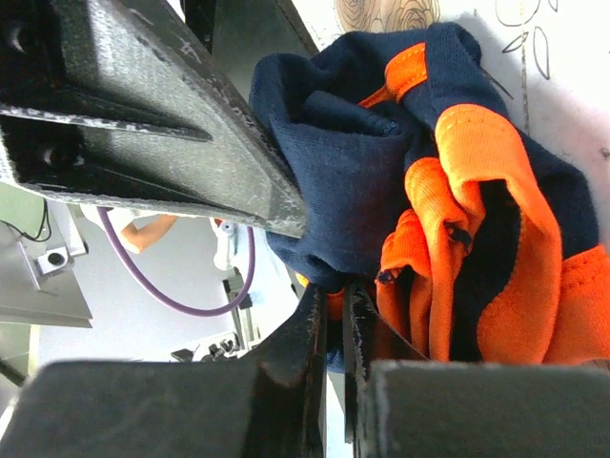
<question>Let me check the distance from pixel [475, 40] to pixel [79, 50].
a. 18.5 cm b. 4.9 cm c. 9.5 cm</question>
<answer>c. 9.5 cm</answer>
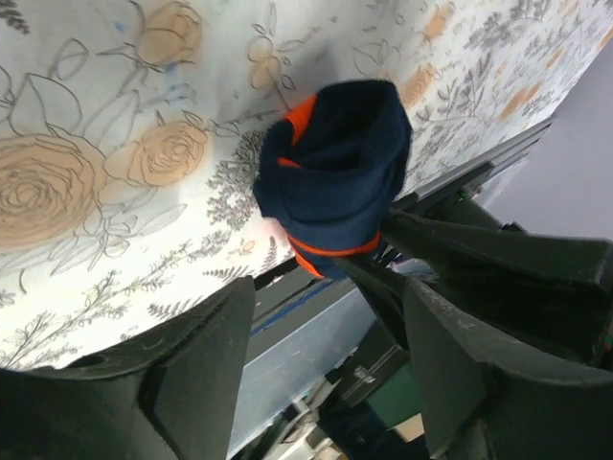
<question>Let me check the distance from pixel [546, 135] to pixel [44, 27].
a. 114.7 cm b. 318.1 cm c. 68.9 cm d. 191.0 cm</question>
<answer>c. 68.9 cm</answer>
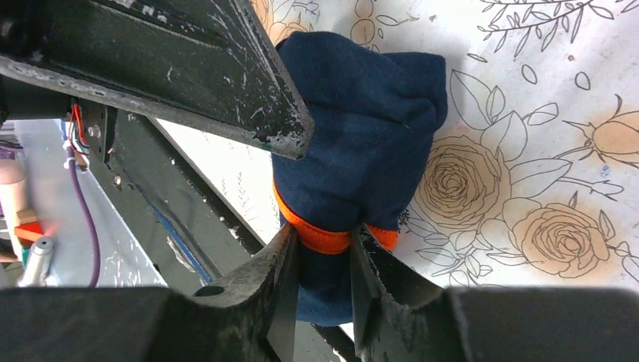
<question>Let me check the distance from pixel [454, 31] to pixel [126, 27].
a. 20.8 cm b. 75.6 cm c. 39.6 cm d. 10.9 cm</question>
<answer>d. 10.9 cm</answer>
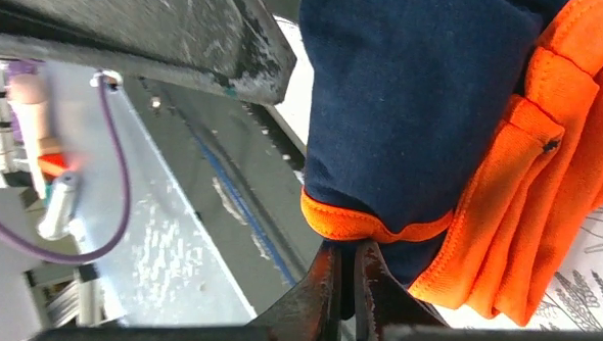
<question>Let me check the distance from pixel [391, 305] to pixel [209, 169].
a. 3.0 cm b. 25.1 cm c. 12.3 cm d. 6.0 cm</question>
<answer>b. 25.1 cm</answer>
